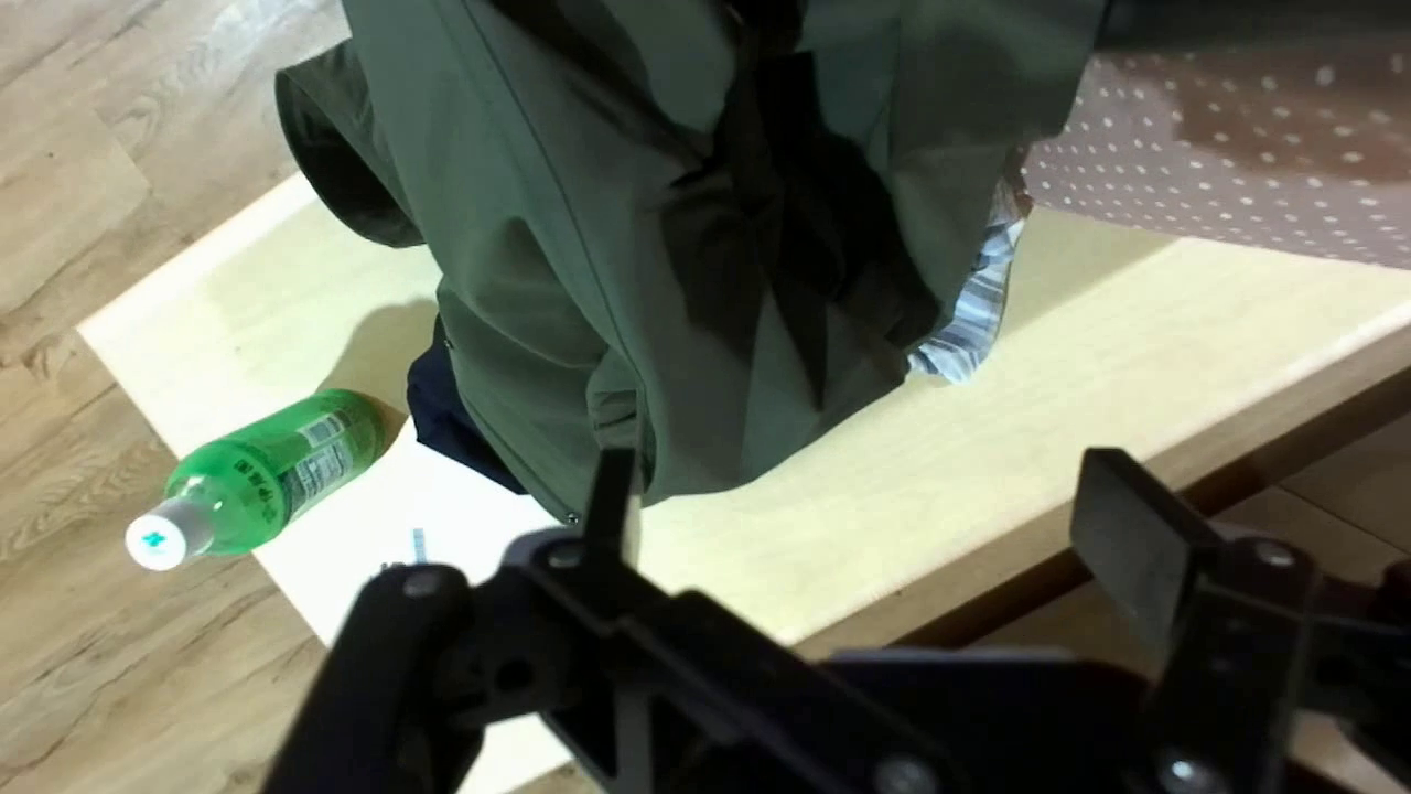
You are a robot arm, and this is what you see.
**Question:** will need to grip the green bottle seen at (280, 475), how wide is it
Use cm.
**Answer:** 6.3 centimetres

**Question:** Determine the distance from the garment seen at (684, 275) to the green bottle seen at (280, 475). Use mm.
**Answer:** 308 millimetres

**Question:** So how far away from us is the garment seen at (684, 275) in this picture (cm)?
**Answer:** 29.5 centimetres

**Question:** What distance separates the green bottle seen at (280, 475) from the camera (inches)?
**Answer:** 18.4 inches

